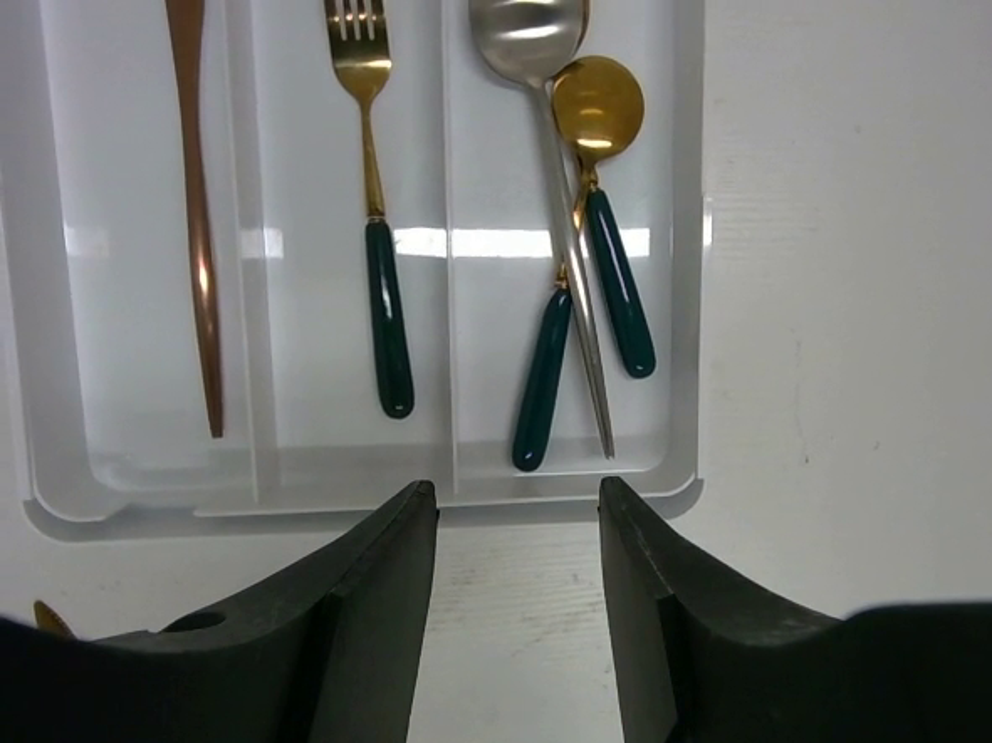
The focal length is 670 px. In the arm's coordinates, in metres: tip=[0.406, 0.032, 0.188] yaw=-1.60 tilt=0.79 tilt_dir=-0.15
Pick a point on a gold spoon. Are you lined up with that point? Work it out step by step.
Gold spoon: pixel (598, 101)
Going straight down, the gripper lands at: (487, 421)
Error right in the image ≈ 0.048 m
Error up in the image ≈ 0.136 m
Image right, in the arm's axes = (cos(yaw), sin(yaw)) = (cos(-1.60), sin(-1.60)) = (-0.029, -1.000)
Image up, in the arm's axes = (-sin(yaw), cos(yaw)) = (1.000, -0.029)
Move = error right · image right + error up · image up = 0.048 · (-0.029, -1.000) + 0.136 · (1.000, -0.029) = (0.135, -0.052) m
Target = tip + move = (0.406, 0.032) + (0.135, -0.052) = (0.541, -0.020) m
Distance to move = √(0.135² + (-0.052)²) = 0.145 m
Lined up (within 0.02 m)? 0.145 ≥ 0.02, so no
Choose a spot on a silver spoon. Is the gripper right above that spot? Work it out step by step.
Silver spoon: pixel (527, 41)
Going straight down, the gripper lands at: (487, 421)
Error right in the image ≈ 0.017 m
Error up in the image ≈ 0.157 m
Image right, in the arm's axes = (cos(yaw), sin(yaw)) = (cos(-1.60), sin(-1.60)) = (-0.029, -1.000)
Image up, in the arm's axes = (-sin(yaw), cos(yaw)) = (1.000, -0.029)
Move = error right · image right + error up · image up = 0.017 · (-0.029, -1.000) + 0.157 · (1.000, -0.029) = (0.157, -0.022) m
Target = tip + move = (0.406, 0.032) + (0.157, -0.022) = (0.563, 0.010) m
Distance to move = √(0.157² + (-0.022)²) = 0.159 m
Lined up (within 0.02 m)? 0.159 ≥ 0.02, so no
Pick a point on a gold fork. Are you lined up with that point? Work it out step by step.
Gold fork: pixel (348, 51)
Going straight down, the gripper lands at: (487, 421)
Error right in the image ≈ -0.056 m
Error up in the image ≈ 0.154 m
Image right, in the arm's axes = (cos(yaw), sin(yaw)) = (cos(-1.60), sin(-1.60)) = (-0.029, -1.000)
Image up, in the arm's axes = (-sin(yaw), cos(yaw)) = (1.000, -0.029)
Move = error right · image right + error up · image up = -0.056 · (-0.029, -1.000) + 0.154 · (1.000, -0.029) = (0.156, 0.052) m
Target = tip + move = (0.406, 0.032) + (0.156, 0.052) = (0.562, 0.084) m
Distance to move = √(0.156² + 0.052²) = 0.164 m
Lined up (within 0.02 m)? 0.164 ≥ 0.02, so no
